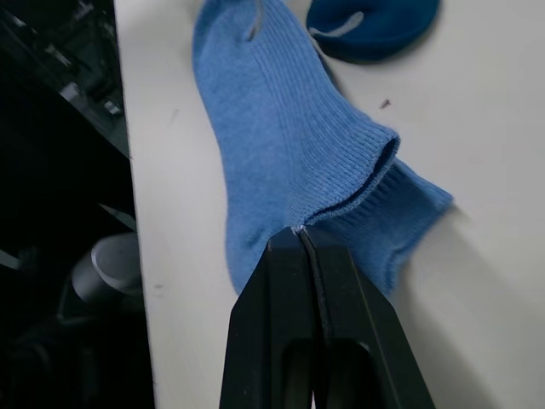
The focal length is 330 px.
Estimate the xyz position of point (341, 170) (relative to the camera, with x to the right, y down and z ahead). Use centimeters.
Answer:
(2.2, -1.0, 10.5)

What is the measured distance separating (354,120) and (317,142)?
2.0cm

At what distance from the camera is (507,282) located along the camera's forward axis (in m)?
0.119

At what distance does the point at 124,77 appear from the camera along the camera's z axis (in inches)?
12.25

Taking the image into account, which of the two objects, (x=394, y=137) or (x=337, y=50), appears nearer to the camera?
(x=394, y=137)

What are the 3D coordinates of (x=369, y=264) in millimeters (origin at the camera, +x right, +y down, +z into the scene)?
(34, 21, 115)

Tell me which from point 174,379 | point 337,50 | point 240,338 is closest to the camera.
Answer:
point 240,338

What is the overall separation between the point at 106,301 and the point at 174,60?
0.810 ft

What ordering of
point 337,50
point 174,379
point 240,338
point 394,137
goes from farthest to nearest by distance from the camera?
point 337,50
point 174,379
point 394,137
point 240,338

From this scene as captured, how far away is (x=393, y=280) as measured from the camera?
0.388 ft

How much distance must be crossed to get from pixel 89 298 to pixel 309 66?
1.043ft

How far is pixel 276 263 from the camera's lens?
0.071 m

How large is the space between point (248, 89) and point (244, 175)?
5.7 cm

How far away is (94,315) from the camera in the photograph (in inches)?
12.62

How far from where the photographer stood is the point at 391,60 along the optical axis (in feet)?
0.602

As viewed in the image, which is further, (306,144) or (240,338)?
(306,144)

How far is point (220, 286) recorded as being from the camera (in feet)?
0.554

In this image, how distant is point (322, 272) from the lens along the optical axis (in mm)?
69

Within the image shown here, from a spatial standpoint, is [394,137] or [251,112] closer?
[394,137]

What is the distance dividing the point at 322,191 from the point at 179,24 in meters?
0.282

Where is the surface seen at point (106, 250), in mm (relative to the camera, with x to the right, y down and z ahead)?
(-180, 51, 365)

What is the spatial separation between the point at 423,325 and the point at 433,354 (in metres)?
0.010

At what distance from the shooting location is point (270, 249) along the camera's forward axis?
0.248 ft
